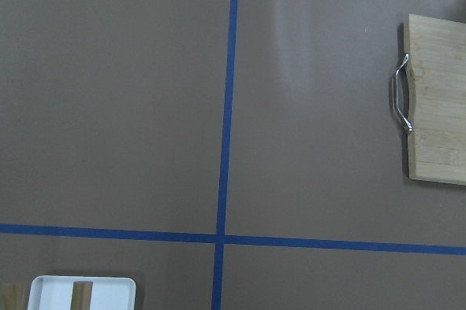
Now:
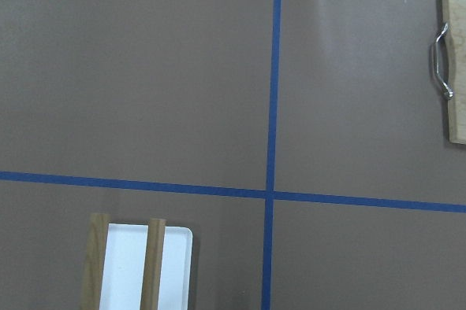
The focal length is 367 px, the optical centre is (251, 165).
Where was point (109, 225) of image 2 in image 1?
[45, 277]
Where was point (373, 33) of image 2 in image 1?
[331, 64]
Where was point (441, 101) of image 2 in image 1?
[401, 136]
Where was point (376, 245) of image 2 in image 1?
[331, 290]
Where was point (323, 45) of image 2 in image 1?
[279, 78]
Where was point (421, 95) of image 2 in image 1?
[380, 129]
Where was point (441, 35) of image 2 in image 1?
[401, 66]
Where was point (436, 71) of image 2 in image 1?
[396, 105]
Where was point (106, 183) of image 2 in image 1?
[44, 230]
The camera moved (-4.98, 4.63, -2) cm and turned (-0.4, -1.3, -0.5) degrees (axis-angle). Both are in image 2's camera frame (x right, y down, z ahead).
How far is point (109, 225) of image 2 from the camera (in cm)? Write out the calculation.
Same point in image 1: (45, 277)
Lens distortion: small
Without the rotation = (45, 277) rotated by (0.4, 1.3, 0.5) degrees = (55, 271)
Shift in x = 55 - 109 = -54 px
Pixels from centre = 55 - 251 = -196 px
Depth = (focal length * move right - pixels from centre * move ahead) / shift = (367 * (-4.98) - (-196) * (-2)) / (-54) = (-1827.66 - 392) / (-54) = -2219.66 / (-54) = 41.1 cm
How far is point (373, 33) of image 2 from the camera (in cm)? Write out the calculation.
Same point in image 1: (331, 64)
Lens distortion: small
Without the rotation = (331, 64) rotated by (0.4, 1.3, 0.5) degrees = (341, 61)
Shift in x = 341 - 373 = -32 px
Pixels from centre = 341 - 251 = 90 px
Depth = (focal length * move right - pixels from centre * move ahead) / shift = (367 * (-4.98) - 90 * (-2)) / (-32) = (-1827.66 - (-180)) / (-32) = -1647.66 / (-32) = 51.5 cm
